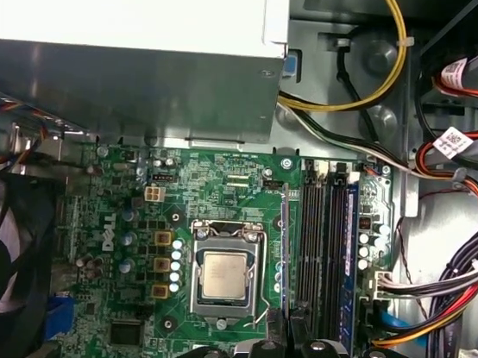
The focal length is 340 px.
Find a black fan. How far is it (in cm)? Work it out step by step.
Position in the image: (22, 200)
Edge pixels: (25, 176), (25, 356)
Size in the image = 356 - 176 = 180 px
Physical size ≈ 9.1 cm
Distance from the camera = focal length × physical size / size in the image = 340 × 9.1 / 180 = 17.2 cm
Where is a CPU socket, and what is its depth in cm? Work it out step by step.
Position in the image: (229, 248)
Edge pixels: (227, 322), (229, 222)
Size in the image = √((229 - 227)² + (322 - 222)²) = 100 px
Physical size ≈ 7.0 cm
Distance from the camera = focal length × physical size / size in the image = 340 × 7.0 / 100 = 23.8 cm
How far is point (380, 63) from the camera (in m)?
0.266
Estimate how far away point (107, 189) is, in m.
0.243
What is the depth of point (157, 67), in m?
0.121
